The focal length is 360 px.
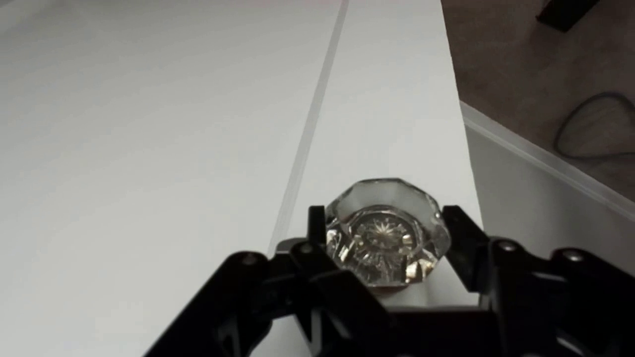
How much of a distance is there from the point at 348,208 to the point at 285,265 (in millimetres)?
48

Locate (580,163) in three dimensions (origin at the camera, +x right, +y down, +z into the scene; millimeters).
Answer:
(849, -56, 1187)

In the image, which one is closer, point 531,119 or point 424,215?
point 424,215

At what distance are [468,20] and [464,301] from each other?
932 mm

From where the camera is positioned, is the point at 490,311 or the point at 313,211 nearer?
the point at 490,311

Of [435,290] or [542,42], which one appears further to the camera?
[542,42]

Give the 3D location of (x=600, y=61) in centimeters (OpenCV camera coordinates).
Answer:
(73.2, -31.2, 95.2)

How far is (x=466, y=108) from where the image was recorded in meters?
1.107

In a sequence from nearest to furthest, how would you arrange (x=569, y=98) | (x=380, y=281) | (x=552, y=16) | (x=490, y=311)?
(x=490, y=311)
(x=380, y=281)
(x=552, y=16)
(x=569, y=98)

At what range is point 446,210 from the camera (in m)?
0.161

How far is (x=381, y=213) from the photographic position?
0.525ft

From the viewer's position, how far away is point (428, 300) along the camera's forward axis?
187 mm

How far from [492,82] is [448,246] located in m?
1.040

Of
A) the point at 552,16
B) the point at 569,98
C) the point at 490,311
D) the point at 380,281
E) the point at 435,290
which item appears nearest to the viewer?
the point at 490,311

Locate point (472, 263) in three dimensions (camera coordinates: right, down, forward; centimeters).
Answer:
(5.6, 3.1, 13.5)

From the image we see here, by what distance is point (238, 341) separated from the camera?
0.319ft

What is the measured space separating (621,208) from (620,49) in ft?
1.962

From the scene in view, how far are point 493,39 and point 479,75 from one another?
10.7 cm

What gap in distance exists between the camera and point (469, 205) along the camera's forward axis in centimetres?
23.2

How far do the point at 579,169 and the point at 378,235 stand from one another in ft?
4.400

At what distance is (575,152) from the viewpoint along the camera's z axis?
1.163m

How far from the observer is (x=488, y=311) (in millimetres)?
98

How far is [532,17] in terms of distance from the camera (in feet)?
2.963
